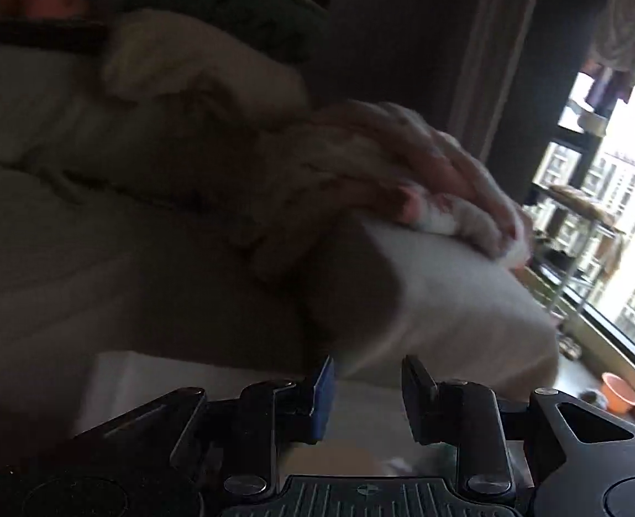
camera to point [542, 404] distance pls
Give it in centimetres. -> 7.5 cm
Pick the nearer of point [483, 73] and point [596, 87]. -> point [483, 73]
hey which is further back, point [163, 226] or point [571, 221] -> point [571, 221]
